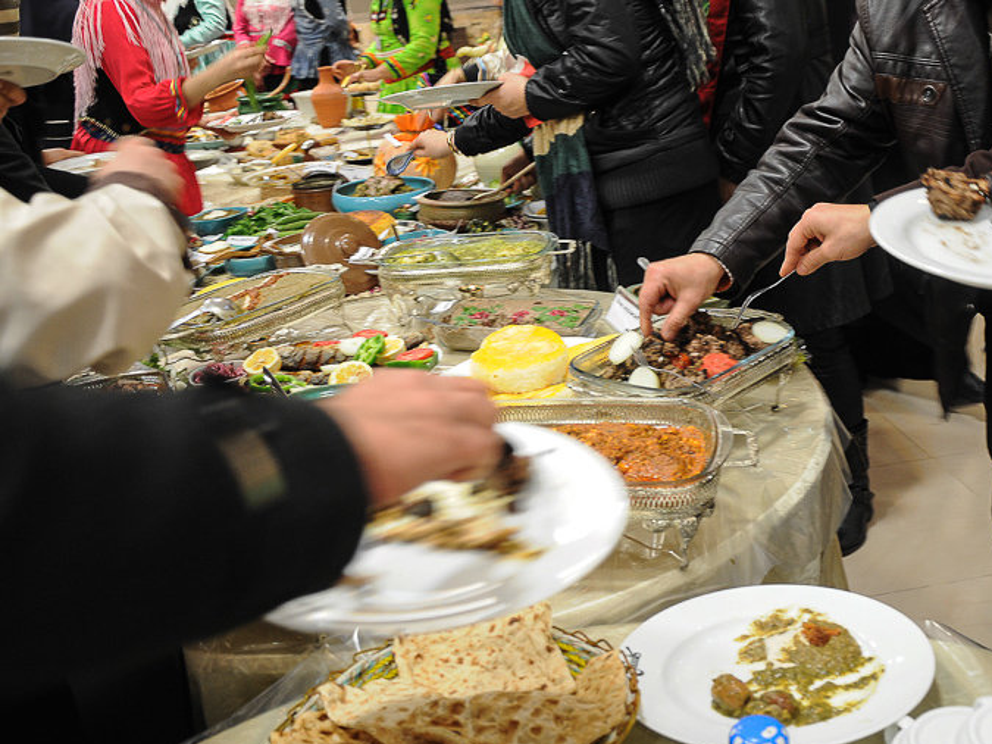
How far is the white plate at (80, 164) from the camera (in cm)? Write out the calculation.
Edge pixels: (48, 166), (113, 156)
True size across the line of sight ≈ 23.2 cm
Size in pixels = sqrt((113 - 48)^2 + (166 - 156)^2) = 66 px
Focal length ≈ 940 px
Distance from the camera = focal length * true size / size in pixels = 940 * 23.2 / 66 = 330.4 cm
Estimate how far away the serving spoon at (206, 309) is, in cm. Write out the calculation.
Edge pixels: (170, 326), (239, 309)
True size across the line of sight ≈ 18.2 cm
Size in pixels = sqrt((239 - 170)^2 + (326 - 309)^2) = 71 px
Distance from the camera = focal length * true size / size in pixels = 940 * 18.2 / 71 = 241.0 cm
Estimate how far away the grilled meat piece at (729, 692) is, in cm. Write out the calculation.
Edge pixels: (731, 674), (731, 717)
True size across the line of sight ≈ 5.5 cm
Size in pixels = 717 - 674 = 43 px
Distance from the camera = focal length * true size / size in pixels = 940 * 5.5 / 43 = 120.2 cm
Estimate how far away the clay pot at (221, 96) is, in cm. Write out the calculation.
Edge pixels: (204, 106), (242, 91)
True size across the line of sight ≈ 22.5 cm
Size in pixels = sqrt((242 - 204)^2 + (106 - 91)^2) = 41 px
Distance from the camera = focal length * true size / size in pixels = 940 * 22.5 / 41 = 515.9 cm
